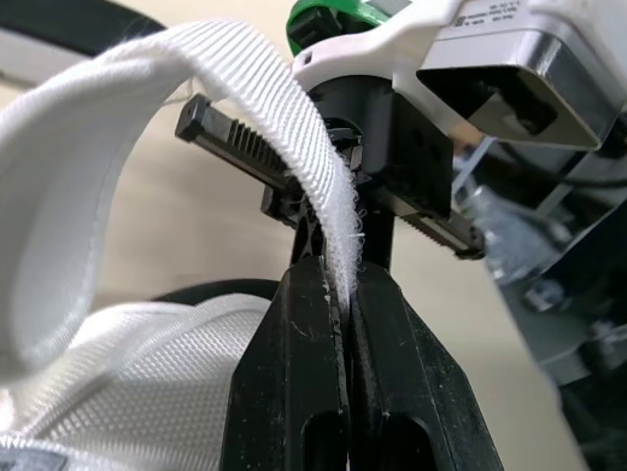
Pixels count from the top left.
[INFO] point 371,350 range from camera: 0.066 m
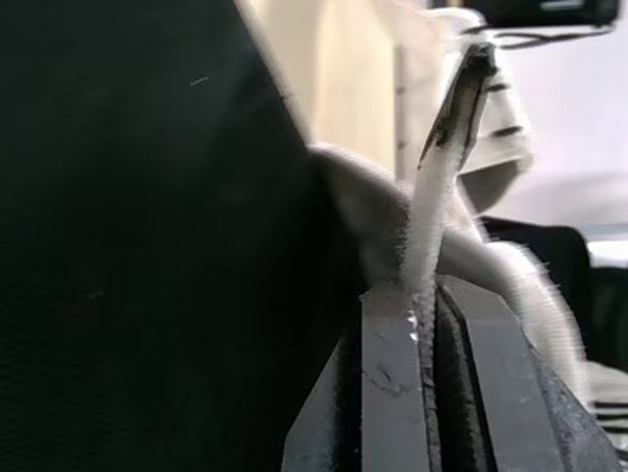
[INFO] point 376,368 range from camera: 0.071 m
